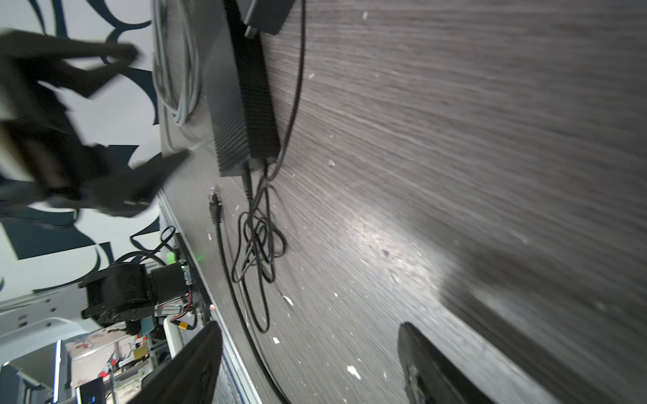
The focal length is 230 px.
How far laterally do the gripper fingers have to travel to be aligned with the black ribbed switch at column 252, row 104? 40 mm left to line up with the black ribbed switch at column 252, row 104.
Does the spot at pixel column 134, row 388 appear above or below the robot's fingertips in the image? In the image, the spot at pixel column 134, row 388 is below the robot's fingertips.
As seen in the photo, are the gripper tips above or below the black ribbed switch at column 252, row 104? In the photo, the gripper tips are below the black ribbed switch at column 252, row 104.
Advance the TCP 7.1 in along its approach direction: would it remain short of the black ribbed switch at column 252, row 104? No.
